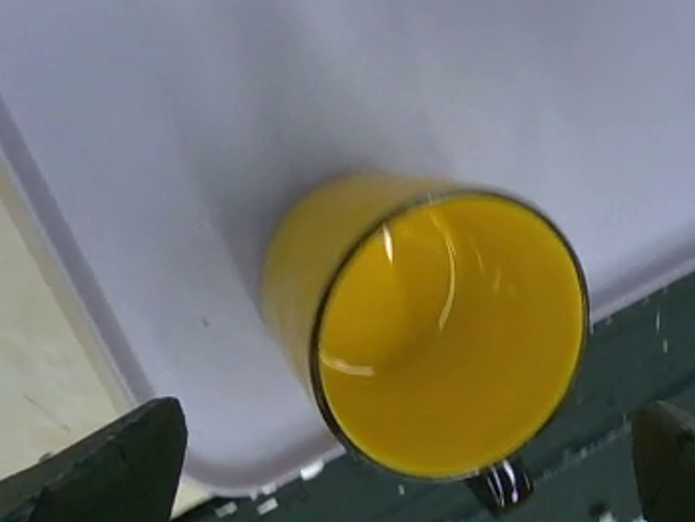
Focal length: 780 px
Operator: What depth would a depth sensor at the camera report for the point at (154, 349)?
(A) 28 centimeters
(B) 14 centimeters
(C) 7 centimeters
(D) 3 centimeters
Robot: A
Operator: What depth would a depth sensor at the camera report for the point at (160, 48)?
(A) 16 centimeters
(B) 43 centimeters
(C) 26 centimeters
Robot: C
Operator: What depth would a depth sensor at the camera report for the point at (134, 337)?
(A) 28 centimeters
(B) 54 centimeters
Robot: A
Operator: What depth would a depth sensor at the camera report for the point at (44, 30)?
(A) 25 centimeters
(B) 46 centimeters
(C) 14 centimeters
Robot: A
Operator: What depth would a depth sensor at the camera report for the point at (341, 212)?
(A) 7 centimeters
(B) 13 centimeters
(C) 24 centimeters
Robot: C
